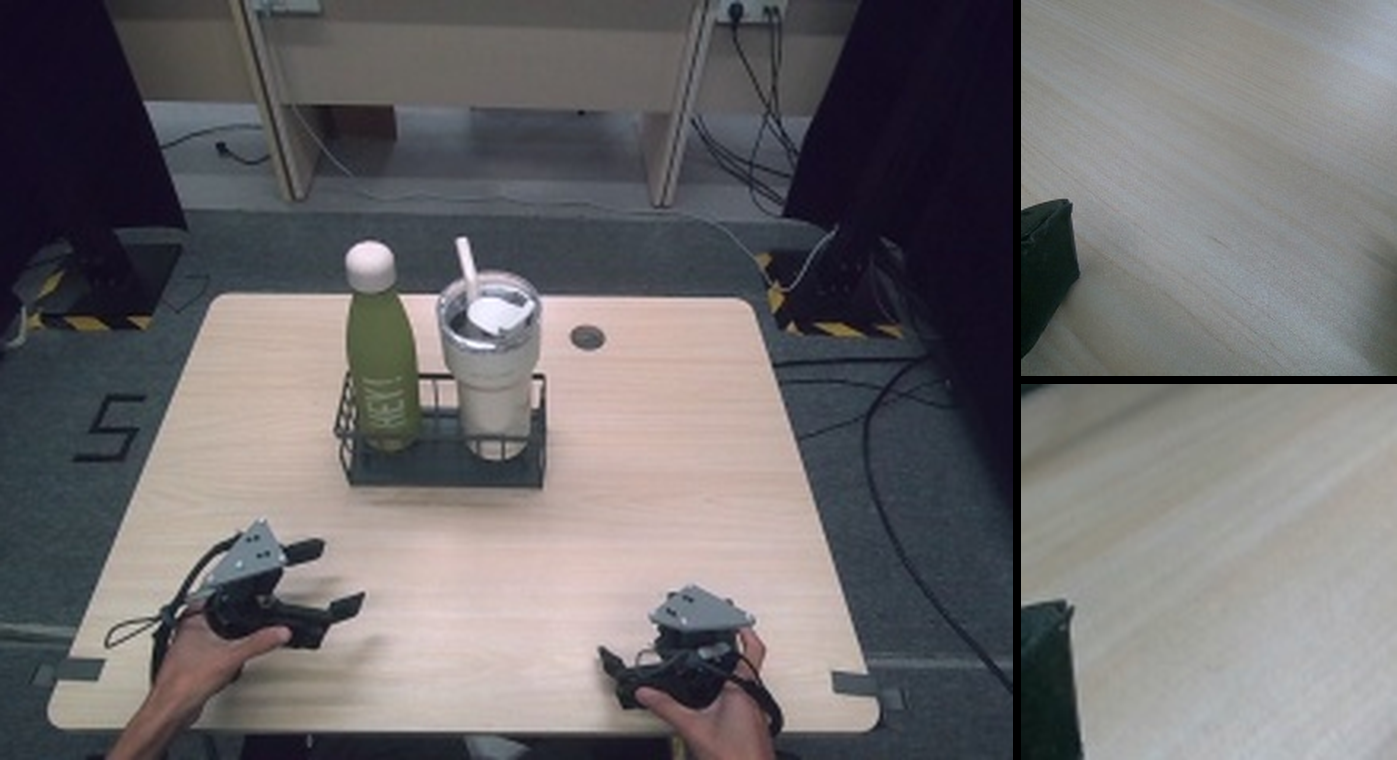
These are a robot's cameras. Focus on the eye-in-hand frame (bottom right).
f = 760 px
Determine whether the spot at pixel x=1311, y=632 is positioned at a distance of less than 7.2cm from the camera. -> No.
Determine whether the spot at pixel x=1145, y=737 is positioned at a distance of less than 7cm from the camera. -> No.
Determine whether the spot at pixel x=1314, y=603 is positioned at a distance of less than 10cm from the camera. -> No.
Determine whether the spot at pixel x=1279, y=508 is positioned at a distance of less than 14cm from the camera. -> No.
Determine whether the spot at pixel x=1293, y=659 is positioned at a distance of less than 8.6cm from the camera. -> No.
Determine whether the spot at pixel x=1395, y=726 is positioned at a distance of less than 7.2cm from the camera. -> No.
